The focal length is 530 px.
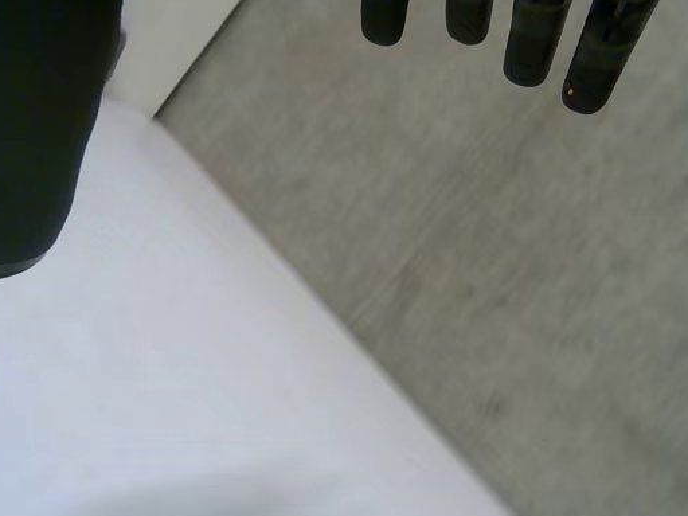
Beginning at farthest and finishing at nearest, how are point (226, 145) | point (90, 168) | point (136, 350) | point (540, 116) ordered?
point (226, 145) > point (540, 116) > point (90, 168) > point (136, 350)

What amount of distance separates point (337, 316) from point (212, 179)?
0.342 meters

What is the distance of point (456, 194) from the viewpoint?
2.244ft

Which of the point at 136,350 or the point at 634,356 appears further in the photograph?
the point at 634,356

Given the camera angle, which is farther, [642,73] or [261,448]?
[642,73]

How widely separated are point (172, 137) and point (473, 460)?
0.733 m

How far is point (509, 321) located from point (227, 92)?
2.042 ft

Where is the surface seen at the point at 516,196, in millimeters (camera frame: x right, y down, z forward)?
(214, -76, 645)

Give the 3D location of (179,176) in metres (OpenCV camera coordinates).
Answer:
(-0.237, -0.118, 0.768)

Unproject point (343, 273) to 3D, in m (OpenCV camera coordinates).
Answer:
(0.000, 0.021, 0.742)

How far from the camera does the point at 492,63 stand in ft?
2.276

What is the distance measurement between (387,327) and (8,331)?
471 millimetres

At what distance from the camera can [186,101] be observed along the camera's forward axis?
38.32 inches

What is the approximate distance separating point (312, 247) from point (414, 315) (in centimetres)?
18.8

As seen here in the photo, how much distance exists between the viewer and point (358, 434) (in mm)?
478

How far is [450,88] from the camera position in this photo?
0.718m

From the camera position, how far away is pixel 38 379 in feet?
0.915

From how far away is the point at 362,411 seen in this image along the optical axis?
0.529 meters

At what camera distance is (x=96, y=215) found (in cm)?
46.9

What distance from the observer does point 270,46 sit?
0.899 m

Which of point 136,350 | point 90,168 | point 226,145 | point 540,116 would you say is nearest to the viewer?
point 136,350

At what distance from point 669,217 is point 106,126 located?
2.318 ft

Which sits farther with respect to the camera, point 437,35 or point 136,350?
point 437,35
